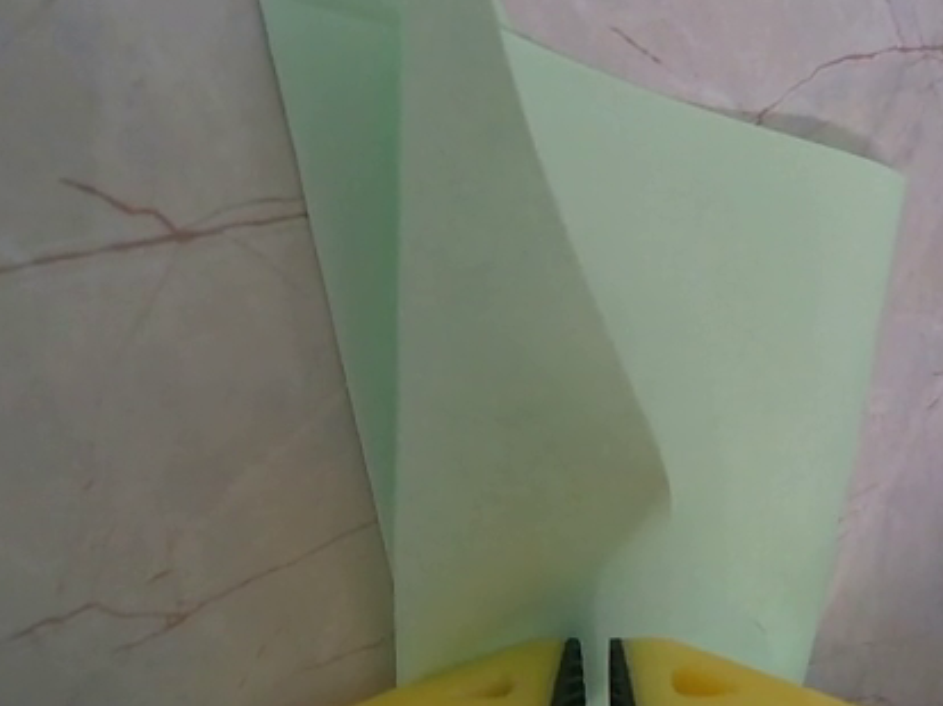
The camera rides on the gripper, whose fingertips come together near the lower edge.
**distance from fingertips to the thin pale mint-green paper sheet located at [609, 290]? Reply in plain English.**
The thin pale mint-green paper sheet located at [609, 290] is located 41mm from the end effector's fingertips.

